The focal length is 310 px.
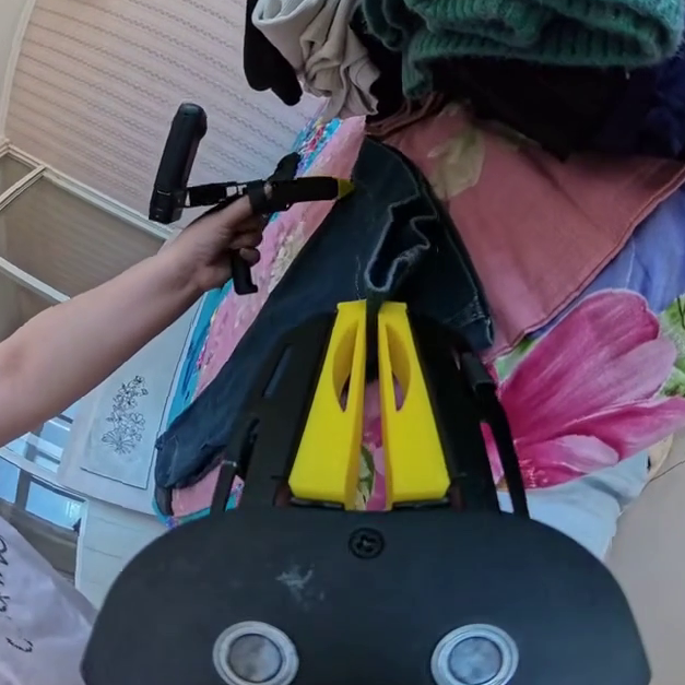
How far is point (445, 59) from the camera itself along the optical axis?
127 millimetres

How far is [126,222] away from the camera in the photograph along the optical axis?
210.9cm

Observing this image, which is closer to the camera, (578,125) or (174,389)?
(578,125)

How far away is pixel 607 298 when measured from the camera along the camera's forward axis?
0.393 ft

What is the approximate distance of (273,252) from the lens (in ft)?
2.514

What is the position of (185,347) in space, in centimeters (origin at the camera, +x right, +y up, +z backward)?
(-98.7, -5.3, -179.6)

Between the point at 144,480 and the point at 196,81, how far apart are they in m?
2.349

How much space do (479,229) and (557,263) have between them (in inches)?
2.73

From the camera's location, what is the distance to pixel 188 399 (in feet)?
4.235

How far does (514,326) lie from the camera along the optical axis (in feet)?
0.536

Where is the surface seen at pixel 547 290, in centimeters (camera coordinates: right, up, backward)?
(11.6, 2.7, -14.7)

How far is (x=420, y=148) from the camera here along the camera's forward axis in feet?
0.985

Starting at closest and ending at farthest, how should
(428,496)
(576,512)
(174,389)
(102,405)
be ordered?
1. (428,496)
2. (576,512)
3. (102,405)
4. (174,389)

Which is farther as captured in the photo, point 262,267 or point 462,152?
point 262,267

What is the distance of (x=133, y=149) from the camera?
67.53 inches

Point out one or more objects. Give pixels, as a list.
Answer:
- jeans (334, 281)

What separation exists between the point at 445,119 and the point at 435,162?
0.071 m

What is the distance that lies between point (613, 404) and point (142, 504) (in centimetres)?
175.9
